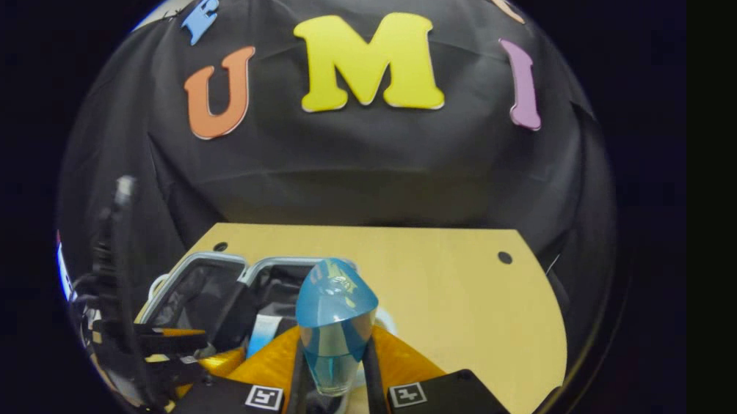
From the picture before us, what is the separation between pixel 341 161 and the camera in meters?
0.639

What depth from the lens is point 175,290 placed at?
1.323 ft

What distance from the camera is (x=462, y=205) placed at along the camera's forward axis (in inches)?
25.92

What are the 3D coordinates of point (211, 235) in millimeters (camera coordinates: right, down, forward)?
(-587, 112, 715)

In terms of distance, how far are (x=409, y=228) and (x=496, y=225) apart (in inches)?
11.74

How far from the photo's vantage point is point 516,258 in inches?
20.59

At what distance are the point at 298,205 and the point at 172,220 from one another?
73.7cm

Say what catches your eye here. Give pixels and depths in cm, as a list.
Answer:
- tube (261, 330): 33.7 cm
- suitcase (195, 297): 39.9 cm
- blue cap (337, 304): 8.7 cm

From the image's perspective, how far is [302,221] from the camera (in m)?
0.774

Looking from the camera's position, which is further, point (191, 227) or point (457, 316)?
point (191, 227)

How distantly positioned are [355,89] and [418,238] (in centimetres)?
48.8

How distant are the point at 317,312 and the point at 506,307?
0.483 metres

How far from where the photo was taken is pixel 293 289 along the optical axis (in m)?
0.445

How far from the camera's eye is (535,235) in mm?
671

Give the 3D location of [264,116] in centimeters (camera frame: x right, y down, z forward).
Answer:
(-30.4, -32.3, 60.6)

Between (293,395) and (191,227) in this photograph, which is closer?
(293,395)

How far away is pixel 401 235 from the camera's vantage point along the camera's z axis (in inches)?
25.97
